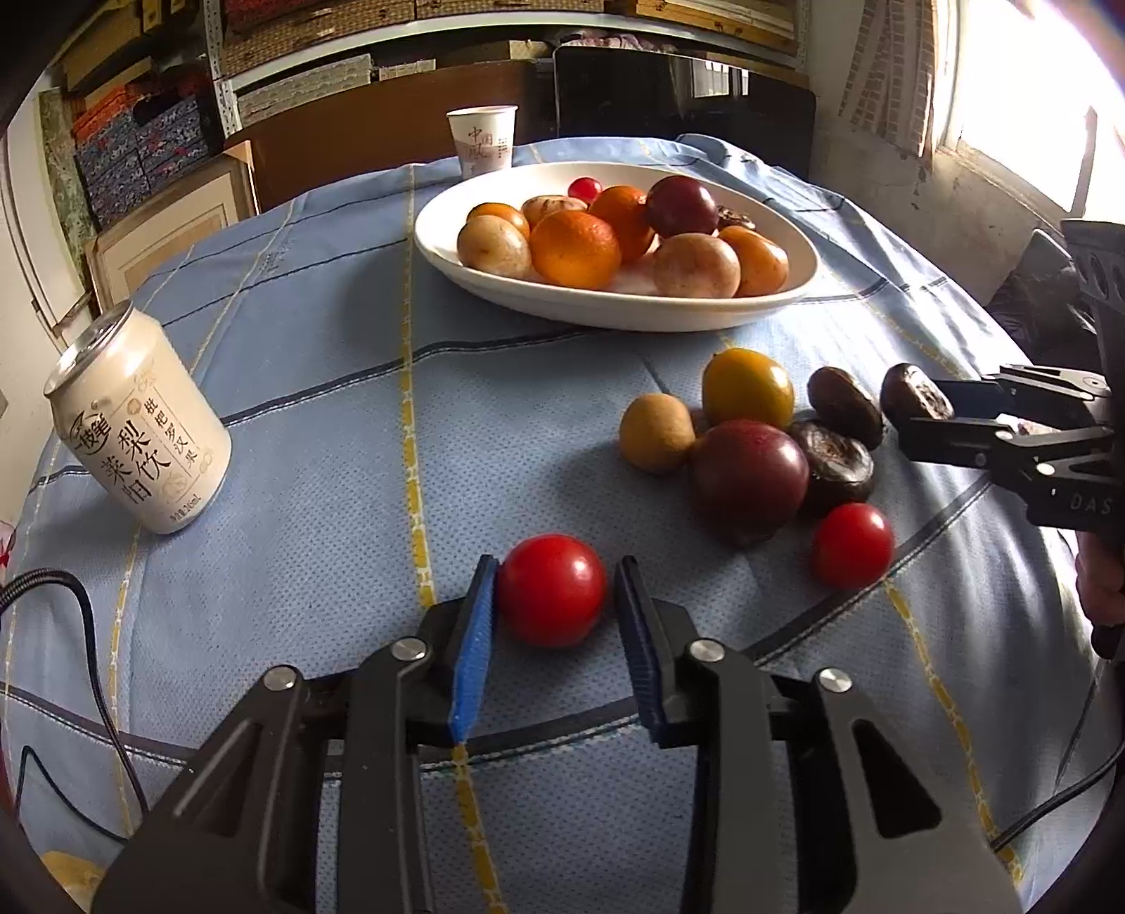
Q: Looking at the picture, what's the actual width of the glossy red tomato located at (553,589)? A rough figure will do. Don't use digits.
A: Three centimetres.
Q: Which one is deeper in the image, the paper cup located at (482,139) or the glossy red tomato located at (553,589)?
A: The paper cup.
Q: How far is the white bowl located at (563,306) from me, looking through this camera? A rough figure will do. Don't use digits.
A: Seventeen centimetres.
